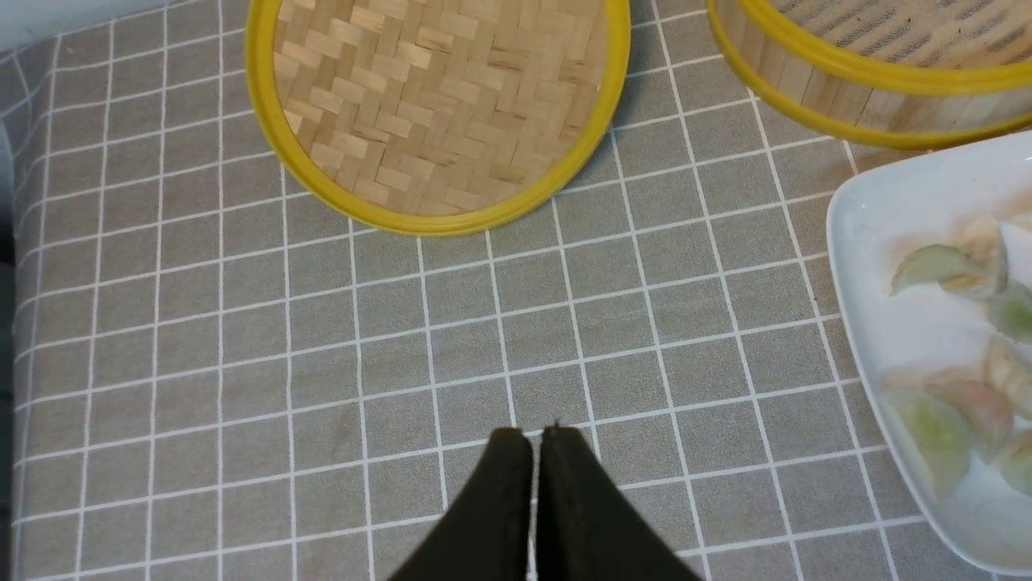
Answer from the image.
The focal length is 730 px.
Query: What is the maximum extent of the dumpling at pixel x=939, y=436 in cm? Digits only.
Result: 5.3
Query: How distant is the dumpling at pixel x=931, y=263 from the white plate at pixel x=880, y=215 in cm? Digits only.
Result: 4.5
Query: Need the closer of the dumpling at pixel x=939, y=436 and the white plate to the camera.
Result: dumpling
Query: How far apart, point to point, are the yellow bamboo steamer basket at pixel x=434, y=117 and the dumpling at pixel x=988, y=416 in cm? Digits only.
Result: 38.0
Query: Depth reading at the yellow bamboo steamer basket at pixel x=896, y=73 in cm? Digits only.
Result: 39.9
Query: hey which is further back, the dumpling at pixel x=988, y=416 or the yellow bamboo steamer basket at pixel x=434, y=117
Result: yellow bamboo steamer basket
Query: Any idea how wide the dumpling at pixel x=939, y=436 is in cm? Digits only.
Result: 2.9
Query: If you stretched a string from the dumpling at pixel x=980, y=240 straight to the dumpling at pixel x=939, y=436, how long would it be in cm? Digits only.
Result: 11.8
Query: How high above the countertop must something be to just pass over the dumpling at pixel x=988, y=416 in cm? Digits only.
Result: 1.8
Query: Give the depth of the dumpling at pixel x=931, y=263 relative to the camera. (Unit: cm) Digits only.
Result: 40.6
